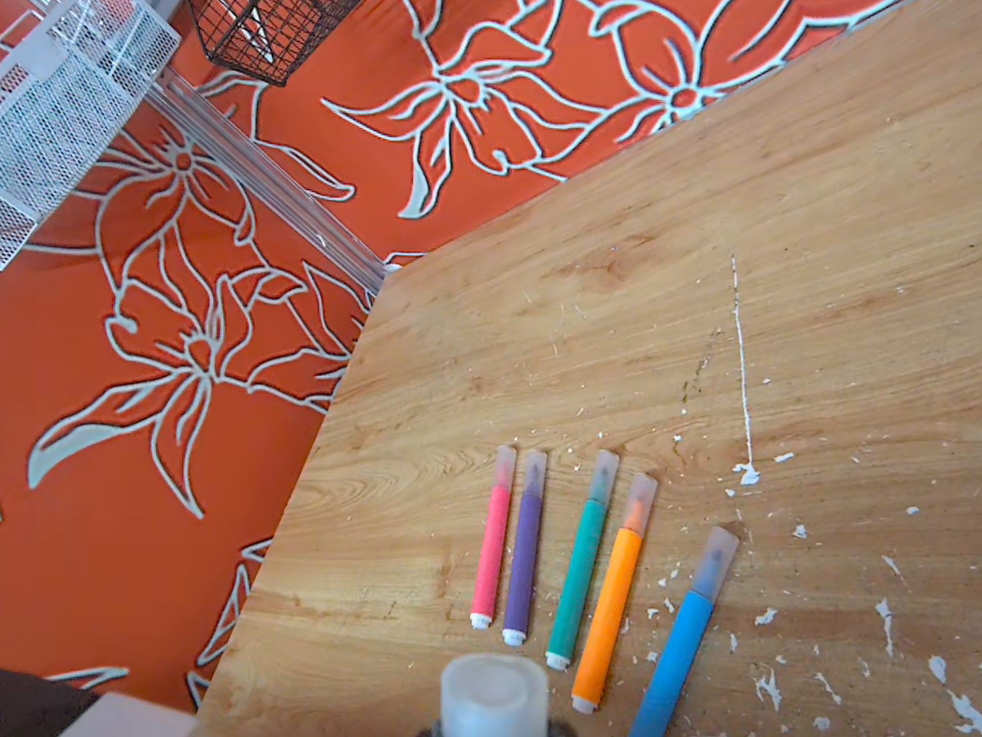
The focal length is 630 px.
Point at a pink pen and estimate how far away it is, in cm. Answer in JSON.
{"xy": [506, 454], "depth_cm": 50.5}
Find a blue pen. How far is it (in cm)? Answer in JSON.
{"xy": [718, 555], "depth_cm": 33.5}
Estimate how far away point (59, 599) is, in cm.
61.6
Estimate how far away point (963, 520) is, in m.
0.276
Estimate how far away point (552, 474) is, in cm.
46.7
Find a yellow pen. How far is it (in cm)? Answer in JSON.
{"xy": [624, 555], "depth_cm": 37.4}
